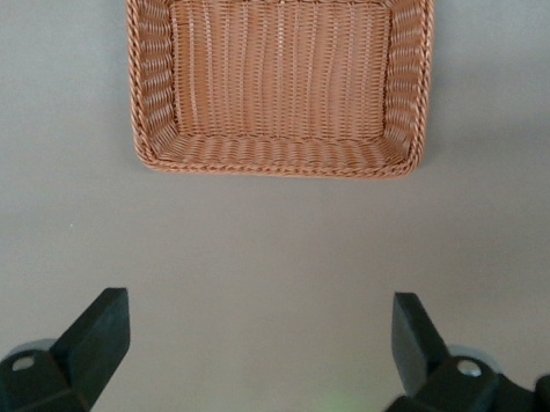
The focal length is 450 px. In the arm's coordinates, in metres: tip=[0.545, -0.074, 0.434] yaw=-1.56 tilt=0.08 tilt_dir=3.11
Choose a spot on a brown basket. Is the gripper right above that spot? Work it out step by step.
Brown basket: at (275, 66)
Going straight down, the gripper lands at: (283, 138)
Offset right in the picture ≈ -0.008 m
Offset up in the picture ≈ 0.094 m
Picture right, in the arm's axes = (cos(yaw), sin(yaw)) = (cos(-1.56), sin(-1.56)) = (0.011, -1.000)
Picture up, in the arm's axes = (-sin(yaw), cos(yaw)) = (1.000, 0.011)
Move = offset right × picture right + offset up × picture up = -0.008 × (0.011, -1.000) + 0.094 × (1.000, 0.011) = (0.094, 0.009) m
New position = tip + move = (0.545, -0.074) + (0.094, 0.009) = (0.639, -0.065) m
Distance to move = √(0.094² + 0.009²) = 0.094 m
Lined up (within 0.02 m)? 0.094 ≥ 0.02, so no
